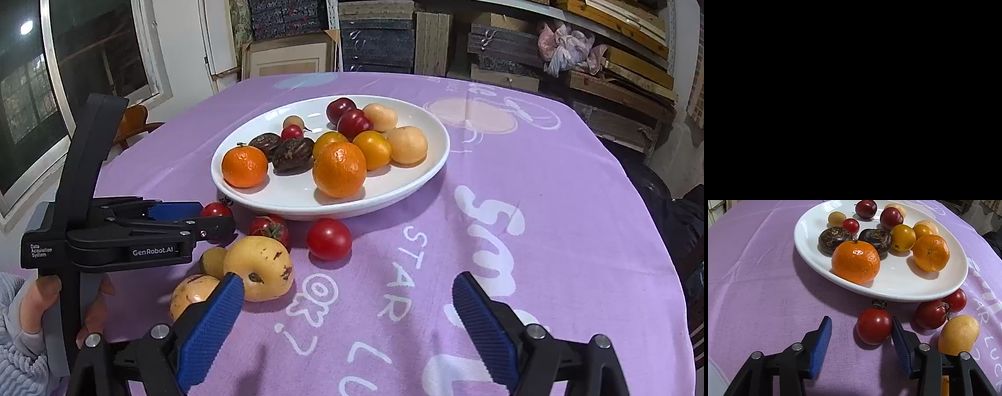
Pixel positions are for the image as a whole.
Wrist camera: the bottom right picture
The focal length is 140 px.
<question>gripper aperture needed for the red tomato near (874, 326) (cm)?</question>
<answer>2.9</answer>
<question>Tell me how far it is between the red tomato near (874, 326) and the yellow fruit near (958, 335). I need it in cm.</question>
<answer>7.0</answer>
<question>Please compare the white oval plate near (919, 285) and the red tomato near (874, 326) and say which is nearer to the camera.</question>
<answer>red tomato</answer>
